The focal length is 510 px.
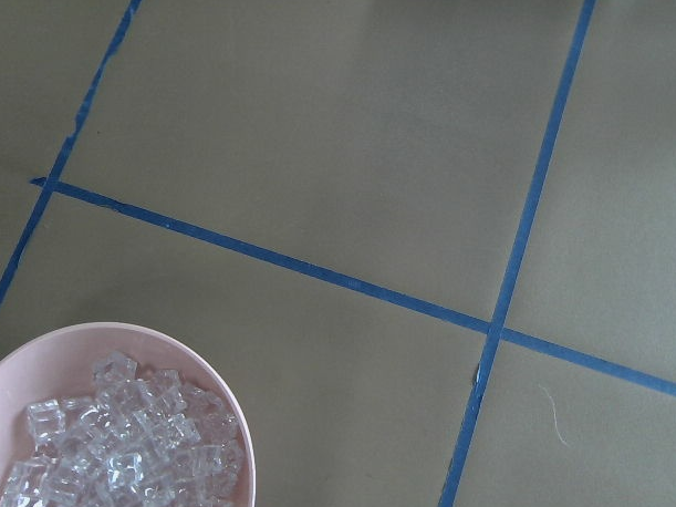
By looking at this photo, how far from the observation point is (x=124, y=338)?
350mm

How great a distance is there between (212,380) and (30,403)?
0.14 meters

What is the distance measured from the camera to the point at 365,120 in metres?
0.45

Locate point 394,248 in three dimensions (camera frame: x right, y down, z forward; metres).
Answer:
(0.048, -0.004, 0.432)

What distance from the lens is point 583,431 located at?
0.40 meters

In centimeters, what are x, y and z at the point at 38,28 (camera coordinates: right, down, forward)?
(-28.2, -21.2, 47.9)

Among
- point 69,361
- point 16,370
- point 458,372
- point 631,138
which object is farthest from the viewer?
point 631,138

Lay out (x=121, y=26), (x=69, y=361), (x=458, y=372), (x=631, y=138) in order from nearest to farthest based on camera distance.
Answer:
(x=69, y=361)
(x=458, y=372)
(x=631, y=138)
(x=121, y=26)

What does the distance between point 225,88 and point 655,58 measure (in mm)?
389

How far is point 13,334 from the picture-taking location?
42.6 cm

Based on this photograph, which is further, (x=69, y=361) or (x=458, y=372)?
(x=458, y=372)

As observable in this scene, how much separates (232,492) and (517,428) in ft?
0.73

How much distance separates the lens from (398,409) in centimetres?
40.9

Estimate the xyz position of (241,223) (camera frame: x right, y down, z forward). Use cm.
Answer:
(-8.3, -2.6, 44.0)

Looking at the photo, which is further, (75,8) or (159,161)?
(75,8)

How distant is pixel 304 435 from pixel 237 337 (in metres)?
0.10

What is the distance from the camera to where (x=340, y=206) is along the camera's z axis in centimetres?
44.0

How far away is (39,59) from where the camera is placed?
0.47 m

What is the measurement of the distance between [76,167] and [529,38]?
42.3 centimetres

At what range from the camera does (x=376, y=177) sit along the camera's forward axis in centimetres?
44.4

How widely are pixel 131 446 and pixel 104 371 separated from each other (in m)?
0.06

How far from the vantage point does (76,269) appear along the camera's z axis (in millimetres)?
435

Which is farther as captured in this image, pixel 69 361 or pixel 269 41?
pixel 269 41
